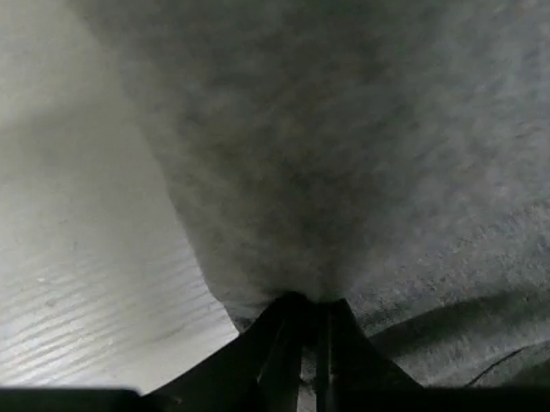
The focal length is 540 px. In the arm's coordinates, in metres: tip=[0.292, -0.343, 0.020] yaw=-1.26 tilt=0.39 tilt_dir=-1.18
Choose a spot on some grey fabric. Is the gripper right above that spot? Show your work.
Grey fabric: pixel (487, 125)
Going straight down, the gripper lands at: (309, 302)
Offset right in the image ≈ 0.042 m
Offset up in the image ≈ 0.051 m
Image right, in the arm's axes = (cos(yaw), sin(yaw)) = (cos(-1.26), sin(-1.26)) = (0.306, -0.952)
Image up, in the arm's axes = (-sin(yaw), cos(yaw)) = (0.952, 0.306)
Move = offset right · image right + offset up · image up = 0.042 · (0.306, -0.952) + 0.051 · (0.952, 0.306) = (0.061, -0.024) m
New position = tip + move = (0.292, -0.343) + (0.061, -0.024) = (0.353, -0.367) m
Length of the move = √(0.061² + (-0.024)²) = 0.066 m
Lined up (within 0.02 m)? 0.066 ≥ 0.02, so no
